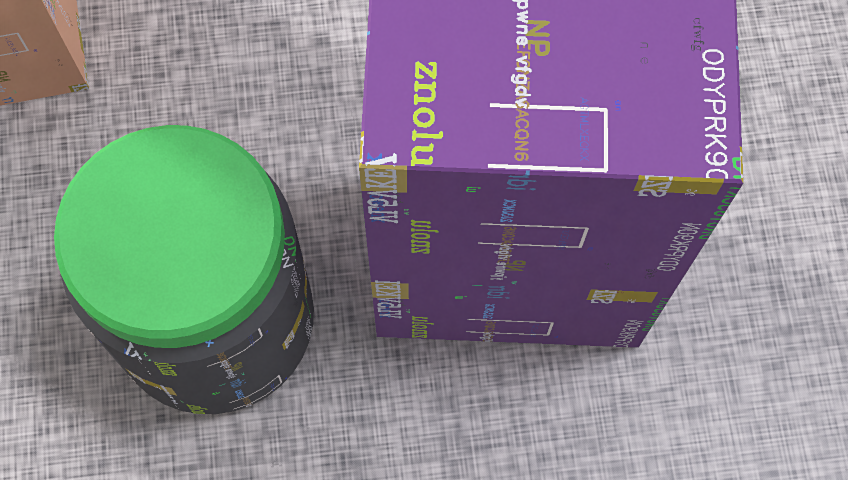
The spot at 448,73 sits 34.6 centimetres from the camera.
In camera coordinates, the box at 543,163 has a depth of 33.8 centimetres.
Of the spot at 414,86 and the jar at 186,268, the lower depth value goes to the spot at 414,86.
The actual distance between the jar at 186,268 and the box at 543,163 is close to 11.9 centimetres.
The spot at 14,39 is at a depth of 48.2 centimetres.
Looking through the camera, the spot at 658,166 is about 33.8 centimetres away.
